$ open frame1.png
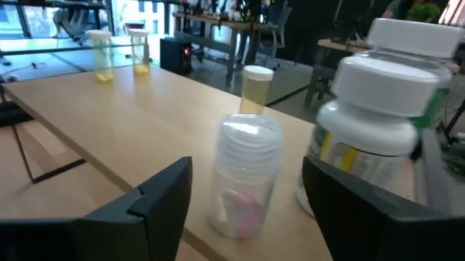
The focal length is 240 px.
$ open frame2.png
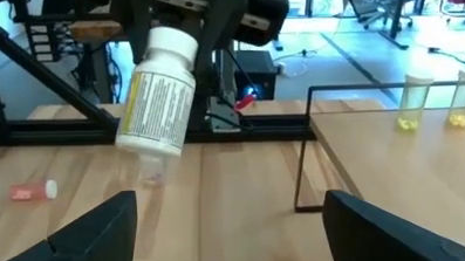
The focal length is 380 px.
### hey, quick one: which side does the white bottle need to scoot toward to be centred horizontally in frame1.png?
left

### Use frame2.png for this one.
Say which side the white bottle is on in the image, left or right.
left

